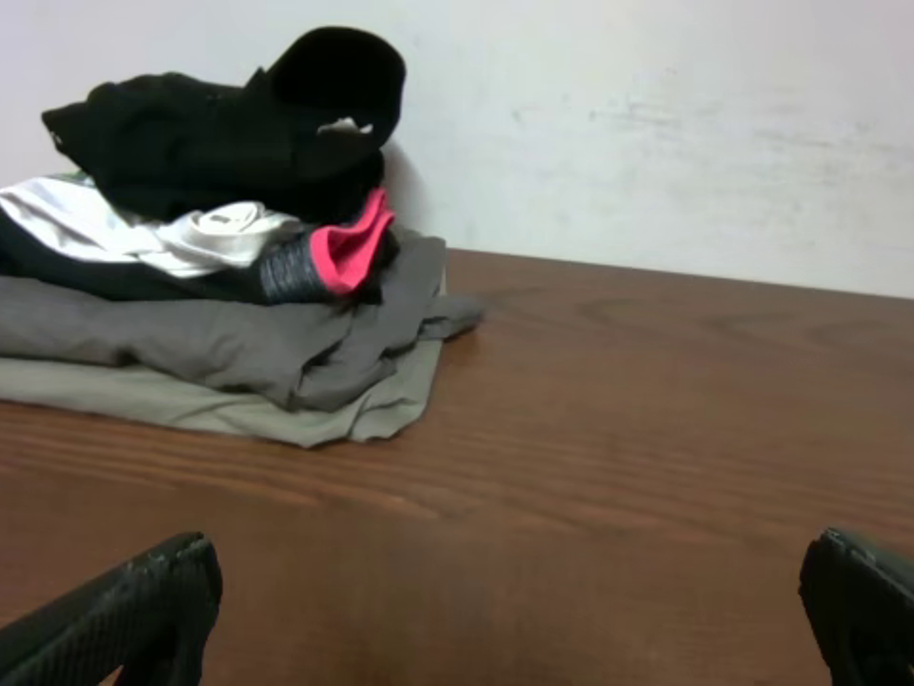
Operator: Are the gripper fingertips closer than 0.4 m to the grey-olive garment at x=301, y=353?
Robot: yep
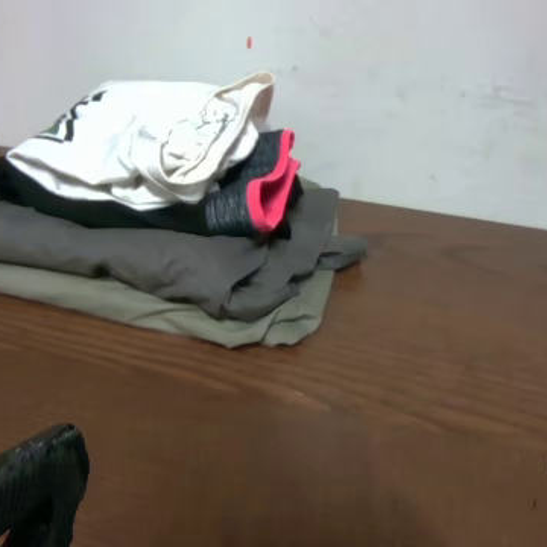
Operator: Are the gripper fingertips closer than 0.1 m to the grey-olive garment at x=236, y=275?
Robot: nope
